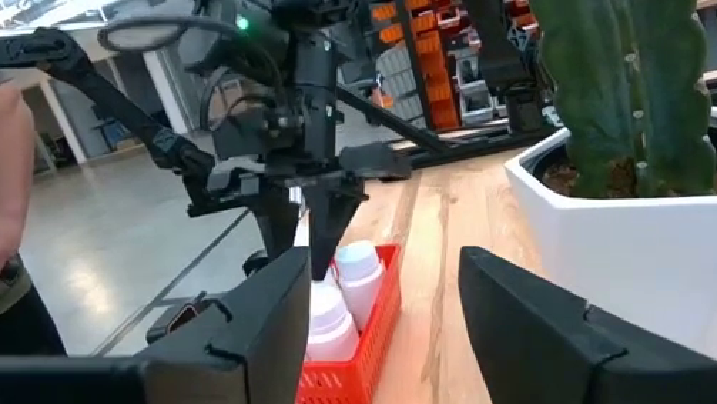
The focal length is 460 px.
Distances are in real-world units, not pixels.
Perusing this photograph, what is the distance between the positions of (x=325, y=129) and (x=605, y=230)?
222mm

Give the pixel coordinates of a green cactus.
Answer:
[647, 133]

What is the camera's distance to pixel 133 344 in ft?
7.013

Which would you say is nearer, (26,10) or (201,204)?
(201,204)

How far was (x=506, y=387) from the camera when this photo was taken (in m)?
0.084

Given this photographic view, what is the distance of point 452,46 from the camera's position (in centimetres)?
243.7

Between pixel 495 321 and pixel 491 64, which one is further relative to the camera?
pixel 491 64

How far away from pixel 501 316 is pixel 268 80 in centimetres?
31.5

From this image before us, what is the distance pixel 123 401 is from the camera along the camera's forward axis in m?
0.035

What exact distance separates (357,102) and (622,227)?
57.6 centimetres

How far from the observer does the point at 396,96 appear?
2587mm

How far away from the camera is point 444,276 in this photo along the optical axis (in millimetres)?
459

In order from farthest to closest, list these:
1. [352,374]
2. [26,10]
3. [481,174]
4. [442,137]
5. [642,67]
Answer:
[26,10] → [442,137] → [481,174] → [352,374] → [642,67]

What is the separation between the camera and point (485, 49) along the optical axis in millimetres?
660

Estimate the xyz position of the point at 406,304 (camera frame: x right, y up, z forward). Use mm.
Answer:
(44, -94, 432)

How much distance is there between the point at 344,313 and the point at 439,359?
0.082m

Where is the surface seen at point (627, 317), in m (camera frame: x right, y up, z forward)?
(0.138, -0.059, 0.244)

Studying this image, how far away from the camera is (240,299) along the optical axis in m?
0.076
